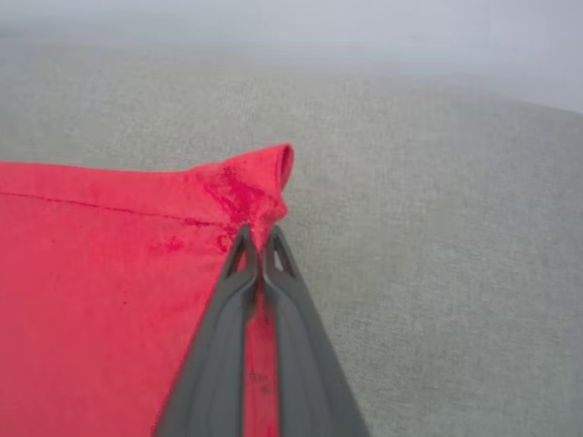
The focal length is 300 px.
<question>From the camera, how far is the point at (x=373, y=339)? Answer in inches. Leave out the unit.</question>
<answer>7.9</answer>
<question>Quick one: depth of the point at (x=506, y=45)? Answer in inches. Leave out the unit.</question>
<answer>15.4</answer>
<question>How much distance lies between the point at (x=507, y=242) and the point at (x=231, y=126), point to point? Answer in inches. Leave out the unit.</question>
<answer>9.2</answer>
